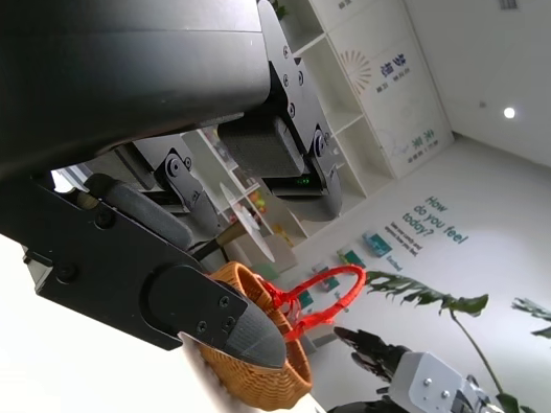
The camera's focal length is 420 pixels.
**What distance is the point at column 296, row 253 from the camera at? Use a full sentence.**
The depth of the point at column 296, row 253 is 417.2 cm.

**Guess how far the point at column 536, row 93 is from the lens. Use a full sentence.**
The camera sees the point at column 536, row 93 at a depth of 293.7 cm.

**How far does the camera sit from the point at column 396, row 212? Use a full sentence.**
The z-distance from the camera to the point at column 396, row 212 is 386.0 cm.

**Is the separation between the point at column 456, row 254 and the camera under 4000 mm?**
Yes.

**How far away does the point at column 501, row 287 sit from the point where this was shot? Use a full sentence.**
The camera sees the point at column 501, row 287 at a depth of 284.0 cm.

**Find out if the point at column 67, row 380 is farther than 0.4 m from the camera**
No.

